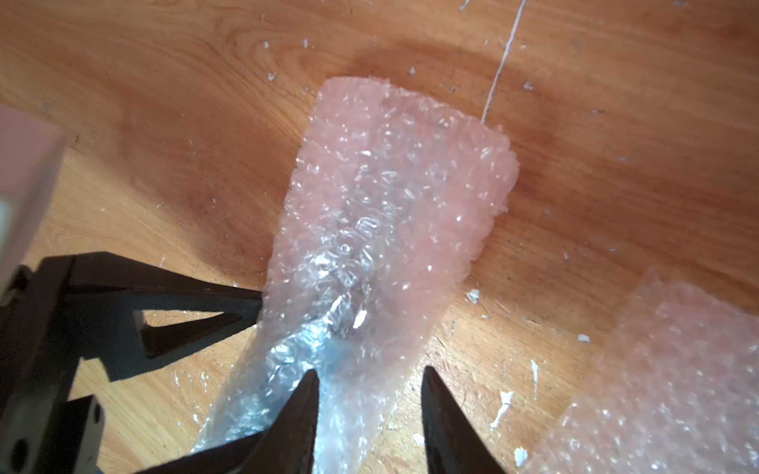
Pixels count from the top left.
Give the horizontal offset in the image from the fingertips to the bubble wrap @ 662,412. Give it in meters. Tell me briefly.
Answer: Maybe 0.126 m right.
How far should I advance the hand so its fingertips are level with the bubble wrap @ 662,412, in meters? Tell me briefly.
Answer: 0.009 m from the fingertips.
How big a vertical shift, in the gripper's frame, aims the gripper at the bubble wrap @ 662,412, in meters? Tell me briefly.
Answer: Should be 0.029 m down.
